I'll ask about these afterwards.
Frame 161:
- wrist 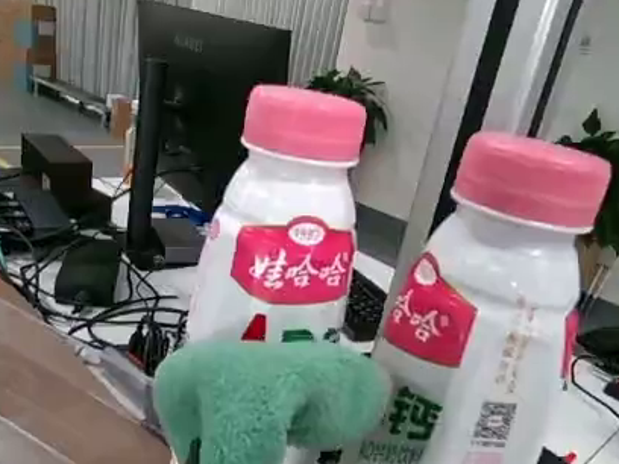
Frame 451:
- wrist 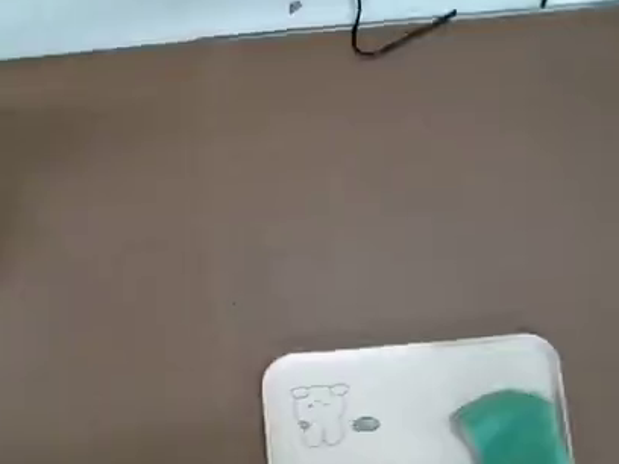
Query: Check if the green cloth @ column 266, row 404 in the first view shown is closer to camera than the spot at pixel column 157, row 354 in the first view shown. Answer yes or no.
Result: Yes.
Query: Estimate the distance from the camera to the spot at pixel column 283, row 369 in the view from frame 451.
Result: The camera is 60.4 cm from the spot at pixel column 283, row 369 in the view from frame 451.
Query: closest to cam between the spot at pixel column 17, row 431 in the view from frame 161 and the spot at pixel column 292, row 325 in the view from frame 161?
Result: The spot at pixel column 292, row 325 in the view from frame 161 is closer.
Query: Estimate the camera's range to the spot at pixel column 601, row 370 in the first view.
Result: Maybe 95.3 cm.
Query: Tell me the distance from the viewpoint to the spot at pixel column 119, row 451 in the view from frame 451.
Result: 58.3 cm.
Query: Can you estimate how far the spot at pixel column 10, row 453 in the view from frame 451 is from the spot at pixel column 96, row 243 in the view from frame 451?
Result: About 24.0 cm apart.
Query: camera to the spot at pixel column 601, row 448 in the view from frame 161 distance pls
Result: Its depth is about 74.3 cm.
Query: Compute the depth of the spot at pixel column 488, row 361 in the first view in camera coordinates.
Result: Close to 16.7 cm.
